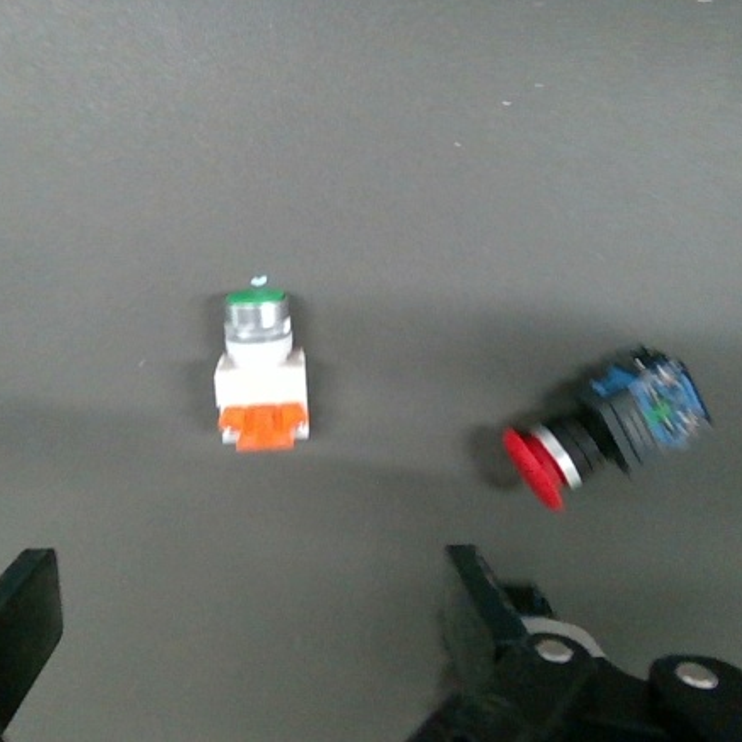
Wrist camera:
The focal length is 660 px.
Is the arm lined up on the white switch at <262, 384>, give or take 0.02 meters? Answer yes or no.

No.

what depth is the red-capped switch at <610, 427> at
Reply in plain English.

The red-capped switch at <610, 427> sits about 0.269 meters away.

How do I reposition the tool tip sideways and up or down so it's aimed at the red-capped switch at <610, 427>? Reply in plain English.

About 0.140 meters right and 0.018 meters up.

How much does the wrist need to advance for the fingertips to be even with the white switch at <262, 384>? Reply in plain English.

0.106 meters forward.

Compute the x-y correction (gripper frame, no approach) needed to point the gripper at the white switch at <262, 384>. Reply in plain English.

In gripper coordinates, pointing the fingers straight at the white switch at <262, 384> calls for a shift of 0.003 meters left and 0.036 meters up.

